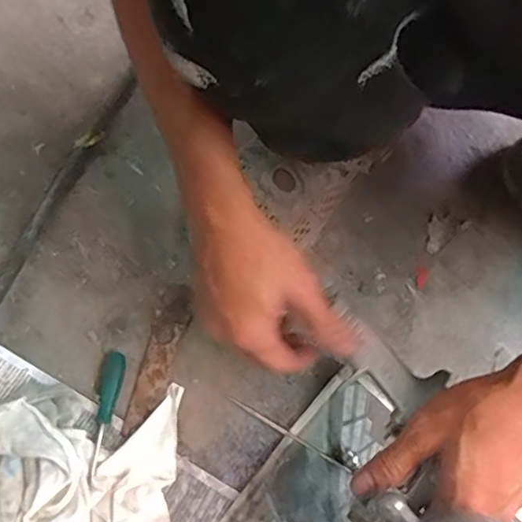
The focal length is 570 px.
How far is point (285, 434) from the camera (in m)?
0.499
